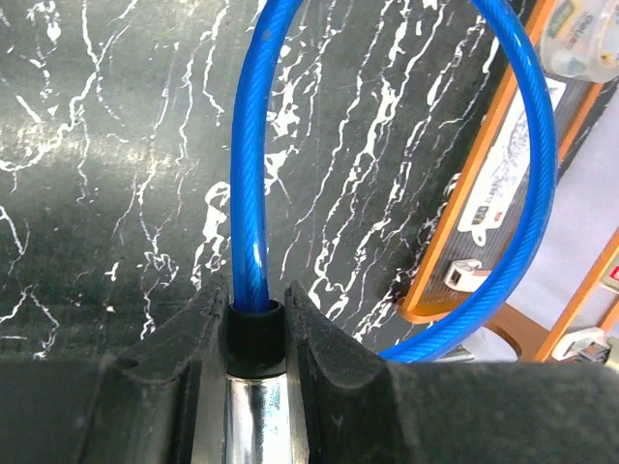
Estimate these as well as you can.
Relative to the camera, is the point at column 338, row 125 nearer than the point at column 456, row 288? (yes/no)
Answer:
Yes.
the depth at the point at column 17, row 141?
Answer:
224 mm.
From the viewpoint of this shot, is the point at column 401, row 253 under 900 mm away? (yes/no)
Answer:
Yes.
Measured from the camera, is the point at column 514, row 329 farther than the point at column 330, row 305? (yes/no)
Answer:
Yes.
